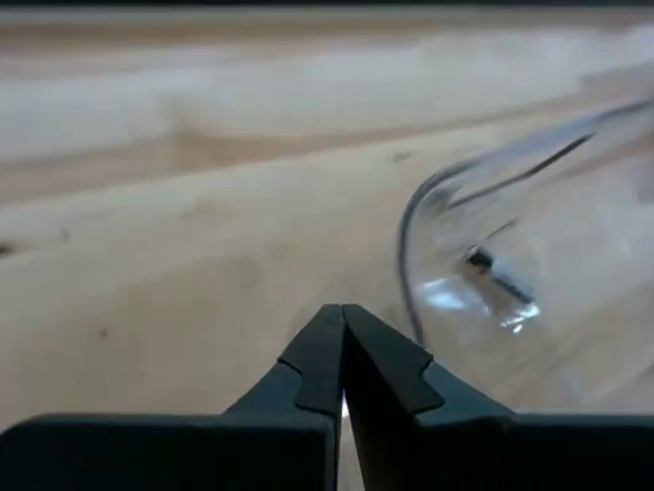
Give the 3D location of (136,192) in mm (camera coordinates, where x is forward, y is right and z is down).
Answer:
(196, -86, -24)

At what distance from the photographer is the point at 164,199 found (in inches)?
7.87

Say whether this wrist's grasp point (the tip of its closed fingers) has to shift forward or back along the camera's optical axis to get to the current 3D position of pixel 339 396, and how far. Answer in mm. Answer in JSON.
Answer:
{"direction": "back", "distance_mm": 46}

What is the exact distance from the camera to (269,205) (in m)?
0.22

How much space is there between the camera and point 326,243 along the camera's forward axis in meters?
0.23

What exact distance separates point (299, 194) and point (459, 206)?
103mm

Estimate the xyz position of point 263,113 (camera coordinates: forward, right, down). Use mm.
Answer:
(237, -34, -71)

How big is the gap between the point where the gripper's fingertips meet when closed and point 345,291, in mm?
111

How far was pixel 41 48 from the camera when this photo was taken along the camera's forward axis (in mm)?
201

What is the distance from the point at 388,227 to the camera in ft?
0.80

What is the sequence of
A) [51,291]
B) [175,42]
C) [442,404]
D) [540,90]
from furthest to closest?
[540,90] → [175,42] → [51,291] → [442,404]

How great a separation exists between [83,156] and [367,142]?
149 mm

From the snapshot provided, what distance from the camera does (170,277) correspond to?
0.622ft

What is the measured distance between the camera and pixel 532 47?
0.36 metres

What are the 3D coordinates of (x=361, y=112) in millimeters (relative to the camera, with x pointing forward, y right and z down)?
(264, 20, -79)

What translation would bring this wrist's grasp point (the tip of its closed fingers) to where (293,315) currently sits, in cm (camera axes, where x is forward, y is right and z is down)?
(9.6, -2.0, 1.3)

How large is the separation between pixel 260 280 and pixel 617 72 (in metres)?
0.39

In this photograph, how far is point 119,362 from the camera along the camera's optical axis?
0.559ft

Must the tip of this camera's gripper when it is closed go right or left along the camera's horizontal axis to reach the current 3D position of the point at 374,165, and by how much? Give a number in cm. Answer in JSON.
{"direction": "right", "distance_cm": 2.2}

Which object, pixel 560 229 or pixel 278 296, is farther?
pixel 560 229

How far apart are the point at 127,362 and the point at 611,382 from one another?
268mm

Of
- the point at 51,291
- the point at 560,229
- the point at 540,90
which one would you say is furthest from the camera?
the point at 540,90

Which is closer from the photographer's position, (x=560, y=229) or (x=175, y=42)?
(x=175, y=42)

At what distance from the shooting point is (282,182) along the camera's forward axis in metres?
0.23

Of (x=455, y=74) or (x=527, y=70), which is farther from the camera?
(x=527, y=70)

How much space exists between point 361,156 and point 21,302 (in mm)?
180

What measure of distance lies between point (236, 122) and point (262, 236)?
0.06m
